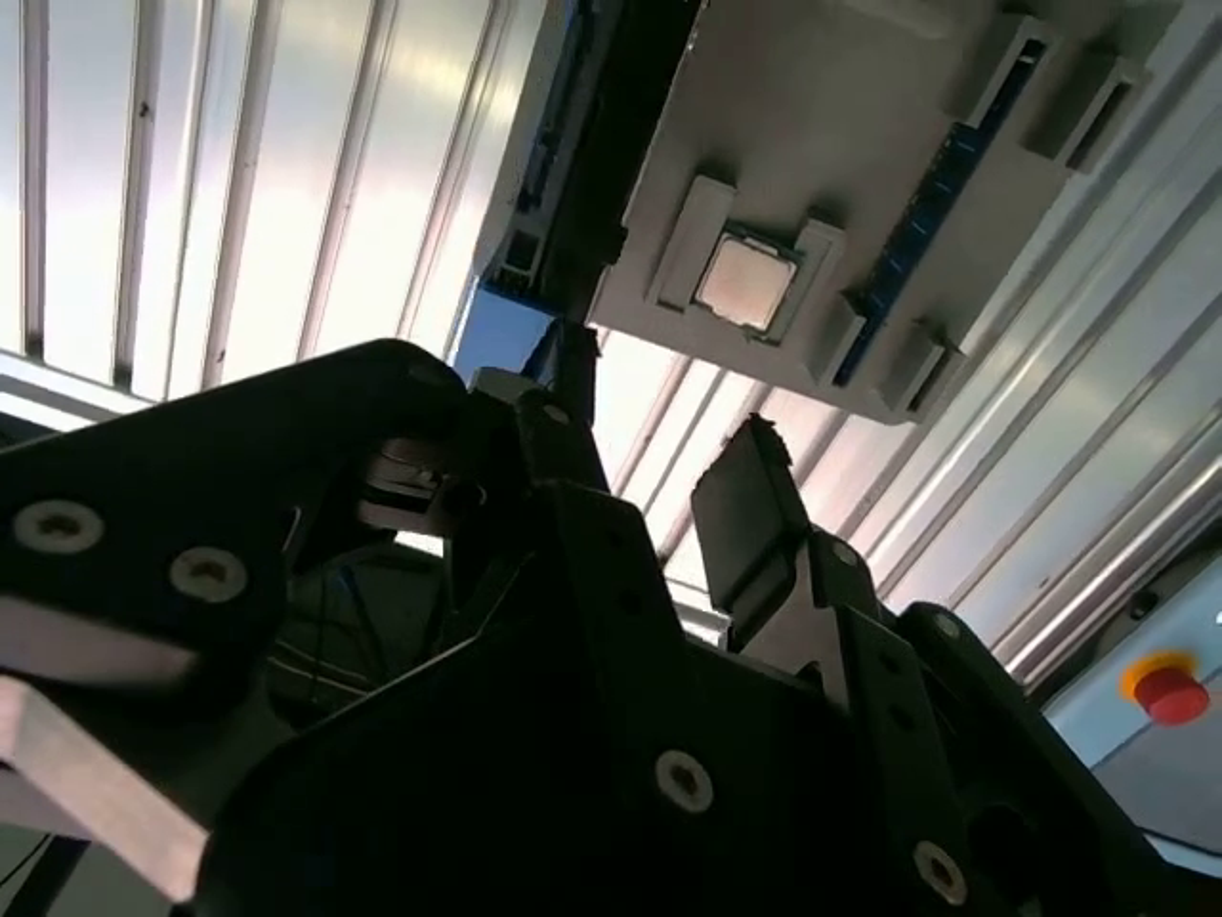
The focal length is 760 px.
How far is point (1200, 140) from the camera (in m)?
0.287
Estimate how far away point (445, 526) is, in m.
0.107
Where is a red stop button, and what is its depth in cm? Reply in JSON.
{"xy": [1169, 692], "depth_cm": 36.8}
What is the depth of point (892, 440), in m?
0.363
